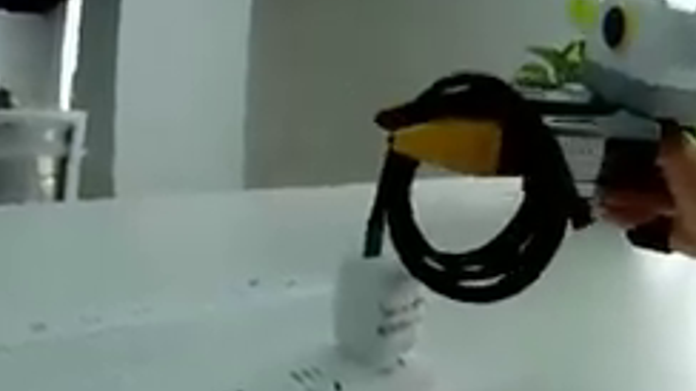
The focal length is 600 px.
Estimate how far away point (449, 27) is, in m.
2.819
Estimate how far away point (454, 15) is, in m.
2.788
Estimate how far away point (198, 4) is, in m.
2.698
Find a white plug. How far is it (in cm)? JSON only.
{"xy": [375, 292], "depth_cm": 28.8}
